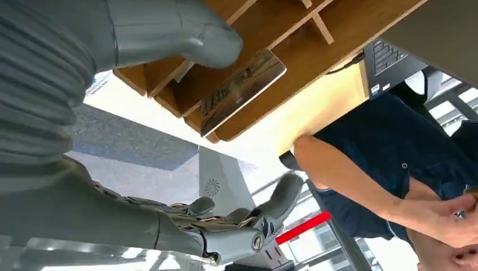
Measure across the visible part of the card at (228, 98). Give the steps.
Real size ≈ 5.4 cm
Opposite edges: (201, 122), (277, 57)
Apparent size = √((277 - 201)² + (122 - 57)²) = 100 px
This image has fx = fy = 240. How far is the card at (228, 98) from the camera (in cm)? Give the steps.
Depth = focal length × real size / apparent size = 240 × 5.4 / 100 = 13.0 cm
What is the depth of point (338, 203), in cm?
65.6
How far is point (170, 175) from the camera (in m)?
2.307
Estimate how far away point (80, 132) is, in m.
1.402
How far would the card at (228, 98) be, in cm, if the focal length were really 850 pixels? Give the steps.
Depth = focal length × real size / apparent size = 850 × 5.4 / 100 = 45.9 cm
